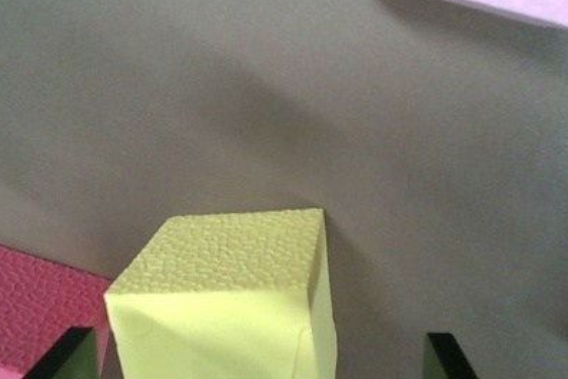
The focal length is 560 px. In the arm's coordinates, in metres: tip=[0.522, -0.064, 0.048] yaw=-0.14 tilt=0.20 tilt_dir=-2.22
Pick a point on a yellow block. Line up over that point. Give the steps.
Yellow block: at (221, 312)
Where the gripper would land: (261, 360)
Error right in the image: about -0.011 m
Error up in the image: about 0.018 m
Image right, in the arm's axes = (cos(yaw), sin(yaw)) = (cos(-0.14), sin(-0.14)) = (0.990, -0.140)
Image up, in the arm's axes = (-sin(yaw), cos(yaw)) = (0.140, 0.990)
Move = error right * image right + error up * image up = -0.011 * (0.990, -0.140) + 0.018 * (0.140, 0.990) = (-0.008, 0.019) m
New position = tip + move = (0.522, -0.064) + (-0.008, 0.019) = (0.514, -0.045) m
Distance to move = sqrt((-0.008)^2 + 0.019^2) = 0.021 m
Lined up before the move (within 0.02 m)? 0.021 >= 0.02, so no
